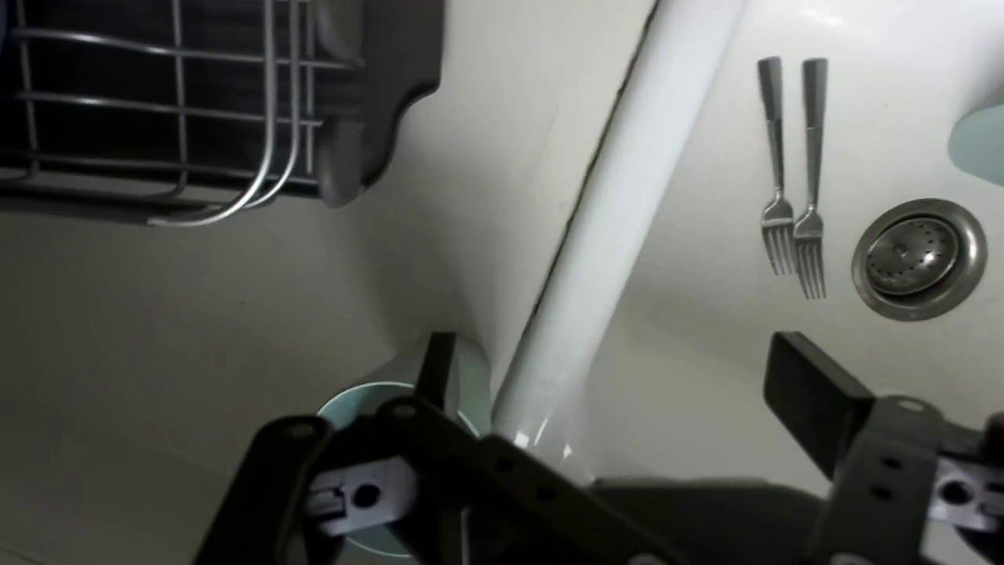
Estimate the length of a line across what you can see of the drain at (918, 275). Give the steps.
True size ~ 11.1 cm
Endpoints: (918, 200), (918, 319)
Size in pixels = 319 - 200 = 119 px
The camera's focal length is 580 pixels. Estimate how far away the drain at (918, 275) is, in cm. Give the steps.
Distance from the camera = focal length * true size / size in pixels = 580 * 11.1 / 119 = 54.1 cm
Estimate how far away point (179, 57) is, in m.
0.31
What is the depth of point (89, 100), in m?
0.31
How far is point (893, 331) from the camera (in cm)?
54.4
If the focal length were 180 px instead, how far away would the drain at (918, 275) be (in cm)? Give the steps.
Distance from the camera = focal length * true size / size in pixels = 180 * 11.1 / 119 = 16.8 cm
